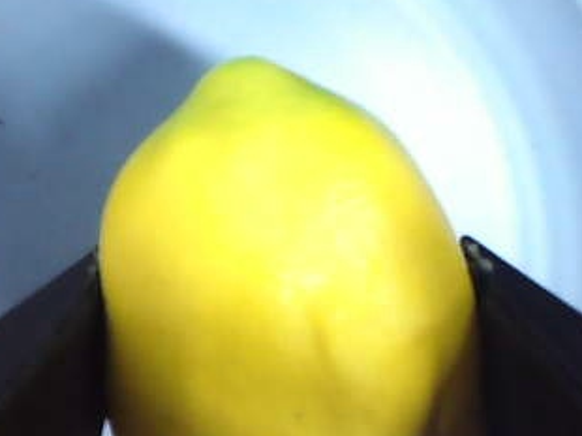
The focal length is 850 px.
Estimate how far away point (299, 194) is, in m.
0.103
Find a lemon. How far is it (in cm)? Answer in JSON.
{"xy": [290, 301], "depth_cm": 9.8}
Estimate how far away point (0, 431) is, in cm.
8.6
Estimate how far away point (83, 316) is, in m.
0.108
